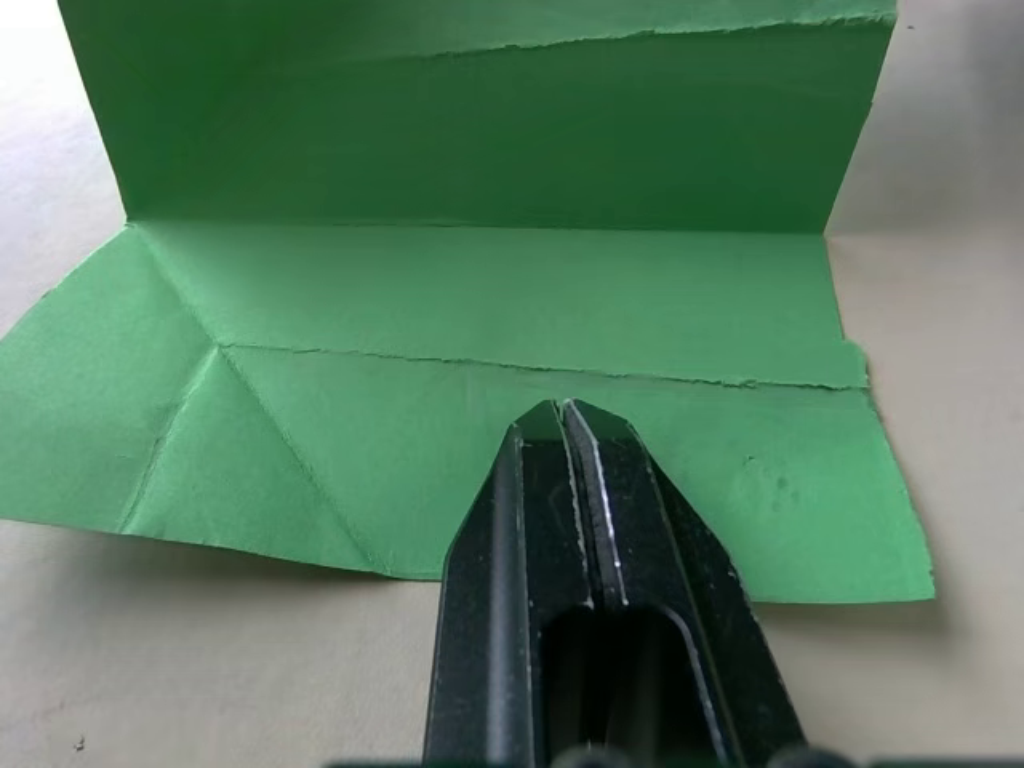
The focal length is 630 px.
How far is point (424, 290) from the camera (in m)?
0.119
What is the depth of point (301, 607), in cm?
9.1
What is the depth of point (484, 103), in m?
0.118
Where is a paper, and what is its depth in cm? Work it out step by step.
Location: (261, 376)
Endpoints: (42, 300), (834, 300)
Size in the image = 834 - 42 = 792 px
True size ≈ 14.5 cm
Distance from the camera = focal length × true size / size in the image = 630 × 14.5 / 792 = 11.5 cm
